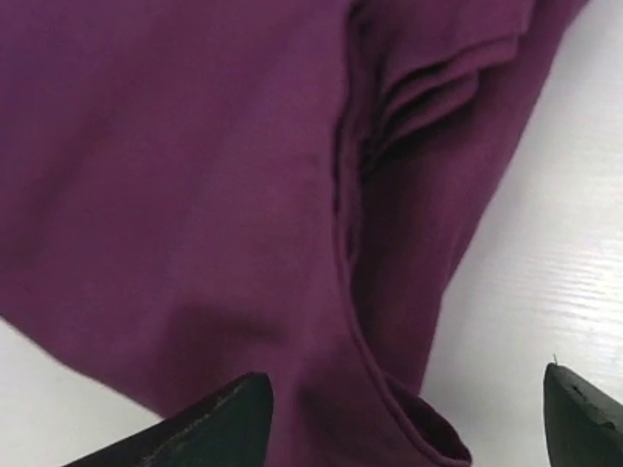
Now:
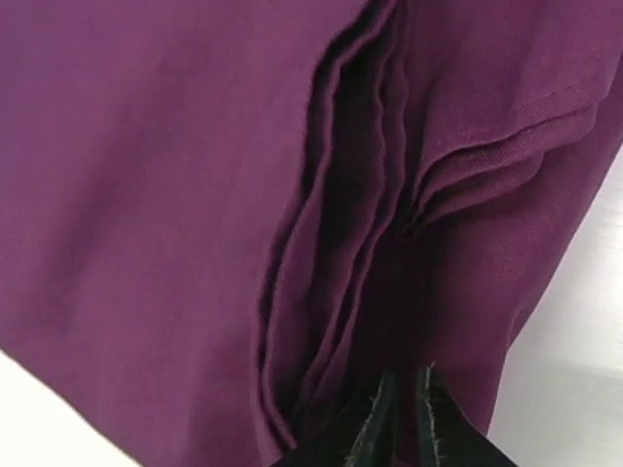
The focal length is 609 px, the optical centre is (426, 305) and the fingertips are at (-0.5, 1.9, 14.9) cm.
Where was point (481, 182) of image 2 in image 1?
[432, 96]
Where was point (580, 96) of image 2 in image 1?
[504, 27]
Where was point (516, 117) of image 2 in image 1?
[456, 43]
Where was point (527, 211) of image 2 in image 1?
[465, 146]
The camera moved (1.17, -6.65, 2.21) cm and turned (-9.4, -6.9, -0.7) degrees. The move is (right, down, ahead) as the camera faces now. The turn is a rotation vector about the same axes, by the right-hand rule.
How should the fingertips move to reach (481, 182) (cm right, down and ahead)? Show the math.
In image 1: (432, 96)
Lens distortion: small
Corrected for the turn = (432, 96) rotated by (9.4, 6.9, 0.7) degrees = (513, -26)
Parallax in y = -26 - 182 = -208 px
Pixels from centre = -26 - 305 = -331 px
Depth = (focal length * move down - pixels from centre * move ahead) / parallax = (609 * (-6.65) - (-331) * 2.21) / (-208) = (-4049.85 - (-731.51)) / (-208) = -3318.34 / (-208) = 16.0 cm
Right of the camera = (x - centre x) * depth / focal length = (481 - 426) * 16.0 / 609 = 1.4 cm
Down from the camera = (y - centre y) * depth / focal length = (182 - 305) * 16.0 / 609 = -3.2 cm
From the fingertips = (right, down, depth) - fingertips = (1.4, -3.2, 16.0) - (-0.5, 1.9, 14.9) = (1.9, -5.1, 1.1) cm
Is that point where the fingertips would close? no
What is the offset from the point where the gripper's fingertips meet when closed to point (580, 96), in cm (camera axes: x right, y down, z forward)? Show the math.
In image 1: (504, 27)
Lens distortion: small
Corrected for the turn = (504, 27) rotated by (9.4, 6.9, 0.7) degrees = (596, -112)
Parallax in y = -112 - 96 = -208 px
Pixels from centre = -112 - 305 = -417 px
Depth = (focal length * move down - pixels from centre * move ahead) / parallax = (609 * (-6.65) - (-417) * 2.21) / (-208) = (-4049.85 - (-921.57)) / (-208) = -3128.28 / (-208) = 15.0 cm
Right of the camera = (x - centre x) * depth / focal length = (580 - 426) * 15.0 / 609 = 3.8 cm
Down from the camera = (y - centre y) * depth / focal length = (96 - 305) * 15.0 / 609 = -5.1 cm
From the fingertips = (right, down, depth) - fingertips = (3.8, -5.1, 15.0) - (-0.5, 1.9, 14.9) = (4.3, -7.0, 0.1) cm
Is that point where the fingertips would close? no
